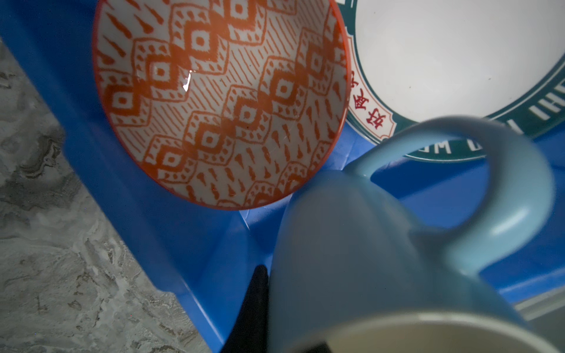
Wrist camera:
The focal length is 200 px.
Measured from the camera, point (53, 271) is 23.1 centimetres away.
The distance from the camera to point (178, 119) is 12.2 centimetres.
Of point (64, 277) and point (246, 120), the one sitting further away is point (64, 277).
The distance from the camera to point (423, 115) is 13.8 centimetres.
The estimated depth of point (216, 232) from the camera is 15.1 centimetres.
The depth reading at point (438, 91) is 13.5 centimetres.
